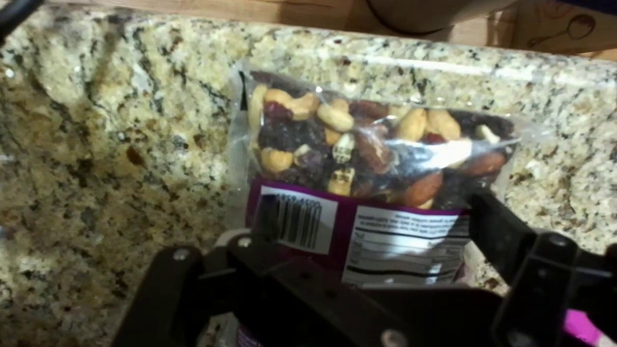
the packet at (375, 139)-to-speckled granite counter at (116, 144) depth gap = 4.8 centimeters
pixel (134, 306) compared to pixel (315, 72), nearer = Pixel (134, 306)
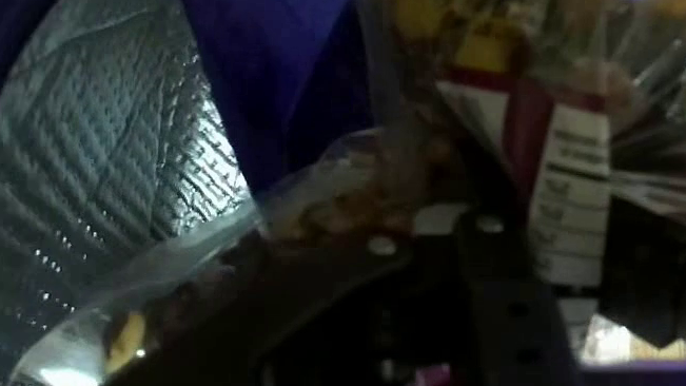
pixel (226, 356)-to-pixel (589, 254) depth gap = 2.5 centimeters
